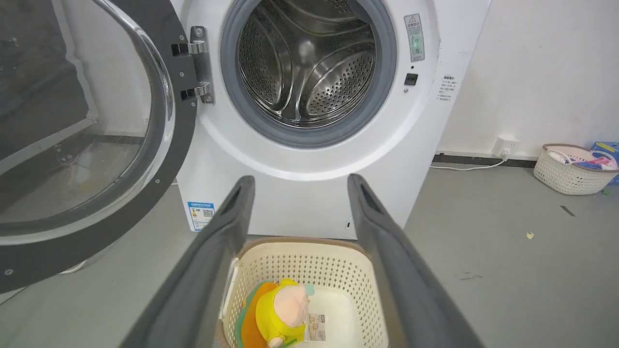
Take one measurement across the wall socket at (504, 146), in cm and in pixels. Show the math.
Real span ≈ 10.4 cm
Endpoints: (500, 156), (510, 136)
Apparent span = √((510 - 500)² + (156 - 136)²) = 22 px
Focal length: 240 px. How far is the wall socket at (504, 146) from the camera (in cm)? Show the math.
Depth = focal length · real span / apparent span = 240 · 10.4 / 22 = 113.5 cm
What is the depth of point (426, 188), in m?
0.972
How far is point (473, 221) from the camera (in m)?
0.821
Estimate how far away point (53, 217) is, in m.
0.293
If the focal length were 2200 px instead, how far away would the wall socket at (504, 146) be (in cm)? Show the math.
Depth = focal length · real span / apparent span = 2200 · 10.4 / 22 = 1040.0 cm
